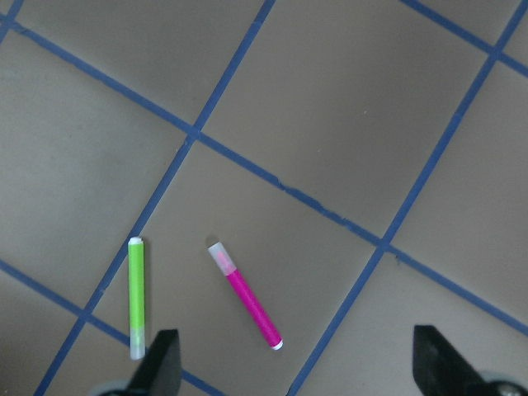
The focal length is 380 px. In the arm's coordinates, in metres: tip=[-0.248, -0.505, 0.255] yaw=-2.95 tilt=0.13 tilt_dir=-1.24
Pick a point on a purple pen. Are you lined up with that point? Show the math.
Purple pen: pixel (217, 251)
Going straight down, the gripper lands at: (282, 255)
Error right in the image ≈ -0.071 m
Error up in the image ≈ 0.007 m
Image right, in the arm's axes = (cos(yaw), sin(yaw)) = (cos(-2.95), sin(-2.95)) = (-0.982, -0.190)
Image up, in the arm's axes = (-sin(yaw), cos(yaw)) = (0.190, -0.982)
Move = error right × image right + error up × image up = -0.071 × (-0.982, -0.190) + 0.007 × (0.190, -0.982) = (0.071, 0.007) m
New position = tip + move = (-0.248, -0.505) + (0.071, 0.007) = (-0.177, -0.498) m
Distance to move = √(0.071² + 0.007²) = 0.071 m
Lined up (within 0.02 m)? 0.071 ≥ 0.02, so no
